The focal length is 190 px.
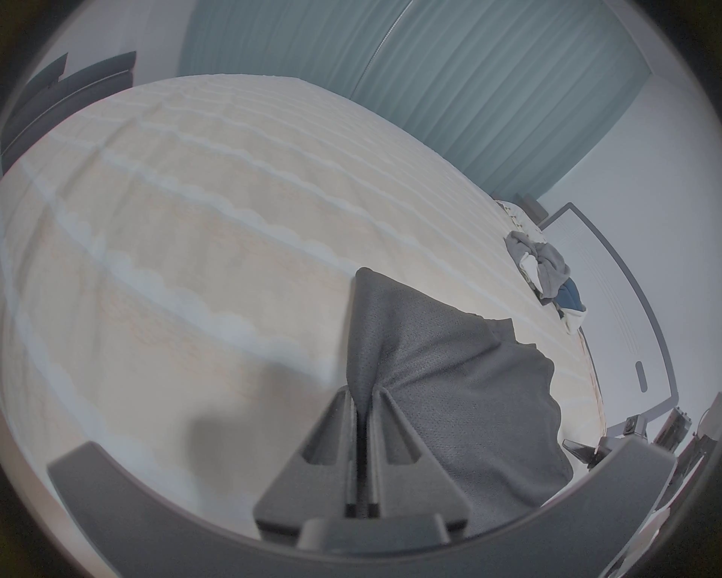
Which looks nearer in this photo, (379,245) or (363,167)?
(379,245)

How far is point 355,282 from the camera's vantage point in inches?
5.59

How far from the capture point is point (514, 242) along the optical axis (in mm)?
480

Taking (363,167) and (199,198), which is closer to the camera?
(199,198)

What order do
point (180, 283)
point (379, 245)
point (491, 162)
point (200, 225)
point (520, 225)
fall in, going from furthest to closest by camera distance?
point (491, 162)
point (520, 225)
point (379, 245)
point (200, 225)
point (180, 283)

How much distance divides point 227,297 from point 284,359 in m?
0.046

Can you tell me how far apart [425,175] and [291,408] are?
51.4 centimetres

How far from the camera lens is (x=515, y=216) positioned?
987 mm

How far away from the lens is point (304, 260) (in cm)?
13.0

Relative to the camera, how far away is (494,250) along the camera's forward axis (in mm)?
384

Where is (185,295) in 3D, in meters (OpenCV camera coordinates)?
(-0.091, 0.003, 0.080)

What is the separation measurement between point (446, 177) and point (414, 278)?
0.598 meters

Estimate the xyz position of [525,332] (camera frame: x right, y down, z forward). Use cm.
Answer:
(27.9, 7.3, 26.3)

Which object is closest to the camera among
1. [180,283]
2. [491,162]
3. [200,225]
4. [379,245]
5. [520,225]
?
[180,283]

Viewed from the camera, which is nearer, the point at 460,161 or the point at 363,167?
the point at 363,167

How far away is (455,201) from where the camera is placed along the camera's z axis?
42.6cm

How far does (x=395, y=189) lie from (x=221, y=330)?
0.284 meters

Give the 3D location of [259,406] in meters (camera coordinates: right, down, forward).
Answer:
(-0.046, 0.053, 0.074)

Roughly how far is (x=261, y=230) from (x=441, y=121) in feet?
5.108

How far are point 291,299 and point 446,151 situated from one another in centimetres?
162.0

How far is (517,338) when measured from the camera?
0.768 feet

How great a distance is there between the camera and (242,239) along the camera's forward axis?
4.53 inches

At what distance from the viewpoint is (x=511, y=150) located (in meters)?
1.044
